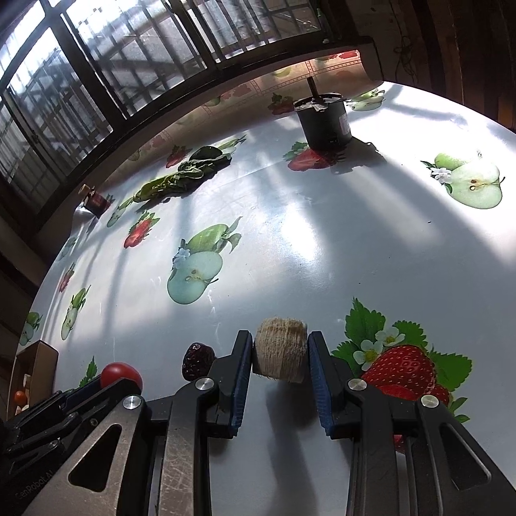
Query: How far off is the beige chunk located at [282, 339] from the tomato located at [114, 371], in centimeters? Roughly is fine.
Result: 12
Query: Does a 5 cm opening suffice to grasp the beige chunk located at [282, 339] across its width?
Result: Yes.
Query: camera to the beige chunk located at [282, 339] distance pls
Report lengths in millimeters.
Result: 109
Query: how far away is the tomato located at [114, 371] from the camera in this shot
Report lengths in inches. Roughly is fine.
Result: 5
